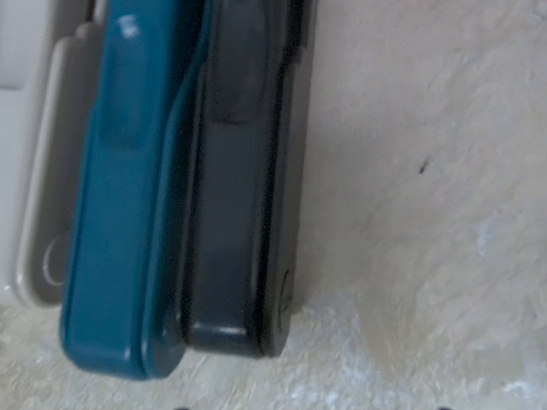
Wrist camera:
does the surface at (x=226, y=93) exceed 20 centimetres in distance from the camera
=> Nope
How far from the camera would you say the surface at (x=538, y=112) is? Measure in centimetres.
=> 13.1 centimetres
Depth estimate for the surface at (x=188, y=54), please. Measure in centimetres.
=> 12.8 centimetres
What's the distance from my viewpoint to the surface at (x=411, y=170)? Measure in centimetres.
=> 13.9 centimetres
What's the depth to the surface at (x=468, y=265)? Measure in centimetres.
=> 13.4 centimetres
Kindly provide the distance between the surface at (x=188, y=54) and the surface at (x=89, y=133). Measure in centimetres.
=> 3.4 centimetres
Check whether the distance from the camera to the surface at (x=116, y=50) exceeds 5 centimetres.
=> Yep
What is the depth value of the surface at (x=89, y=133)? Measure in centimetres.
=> 13.0 centimetres
